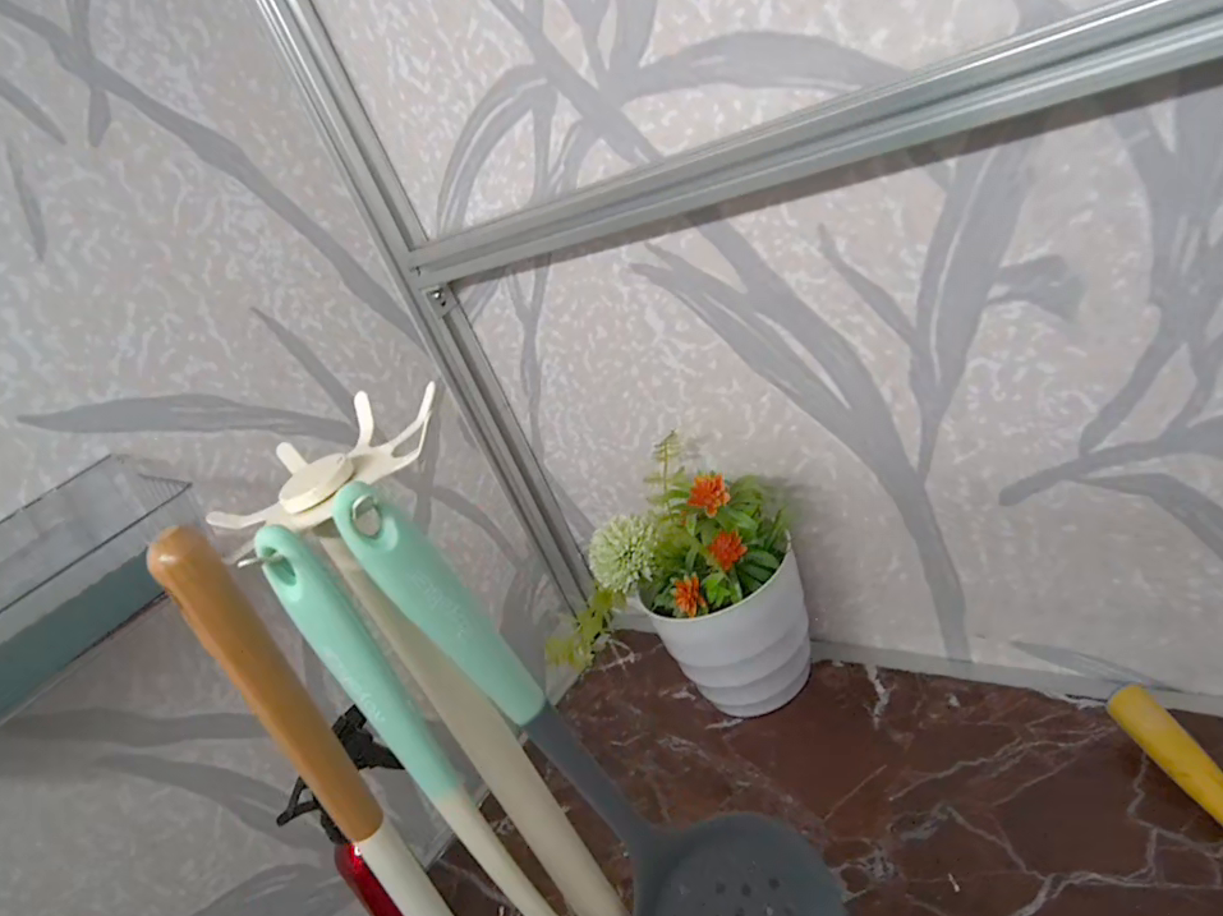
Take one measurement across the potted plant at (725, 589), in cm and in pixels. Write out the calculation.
Physical size ≈ 17.7 cm
Edges: (591, 539), (805, 620)
Size in pixels = √((805 - 591)² + (620 - 539)²) = 229 px
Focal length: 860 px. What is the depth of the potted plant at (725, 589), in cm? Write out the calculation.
Distance = focal length · physical size / size in pixels = 860 · 17.7 / 229 = 66.5 cm
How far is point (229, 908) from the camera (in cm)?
69.5
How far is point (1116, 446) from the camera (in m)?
0.520
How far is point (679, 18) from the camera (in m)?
0.535
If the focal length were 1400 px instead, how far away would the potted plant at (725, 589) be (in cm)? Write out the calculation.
Distance = focal length · physical size / size in pixels = 1400 · 17.7 / 229 = 108.2 cm
